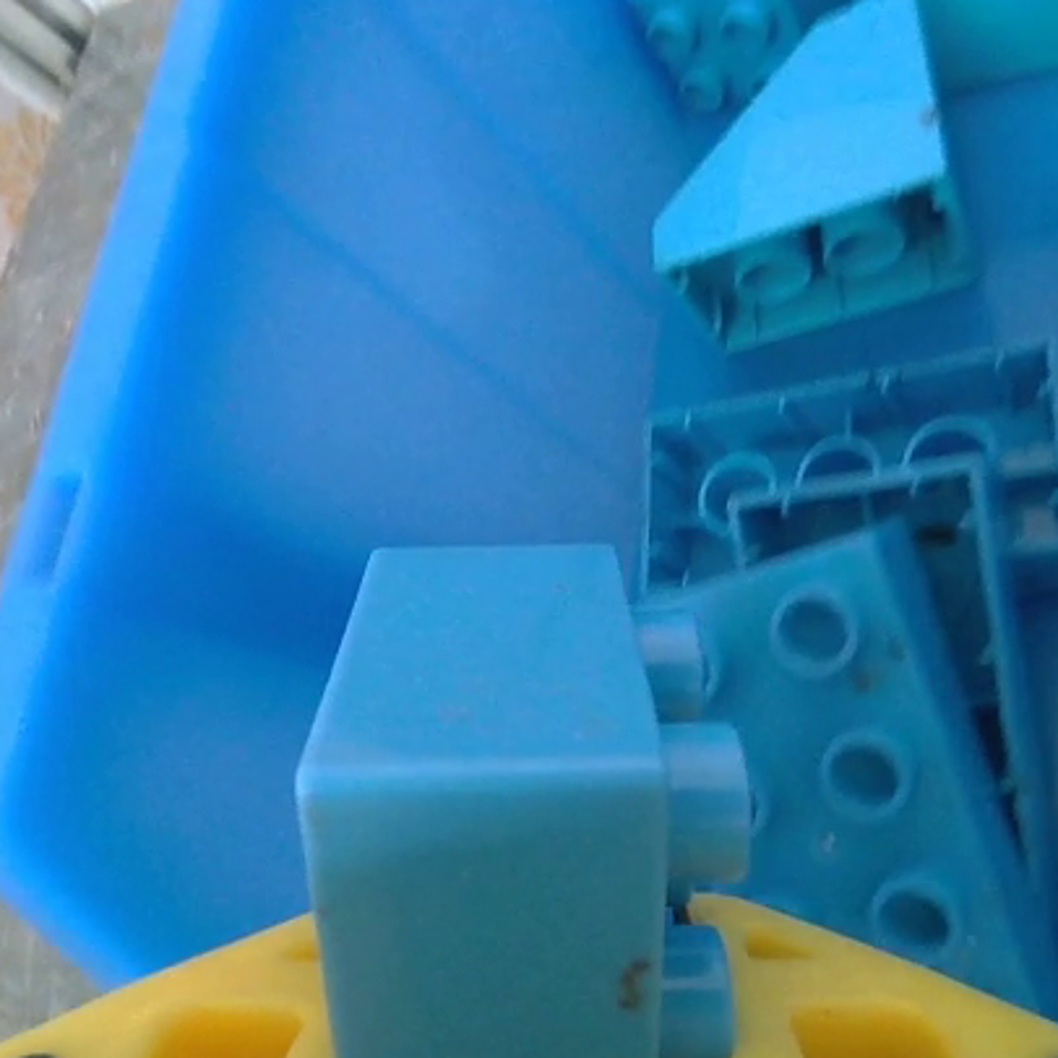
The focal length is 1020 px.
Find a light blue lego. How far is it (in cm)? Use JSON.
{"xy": [488, 832], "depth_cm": 5.5}
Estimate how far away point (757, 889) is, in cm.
11.9
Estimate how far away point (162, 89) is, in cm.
11.5
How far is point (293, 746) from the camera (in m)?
0.121
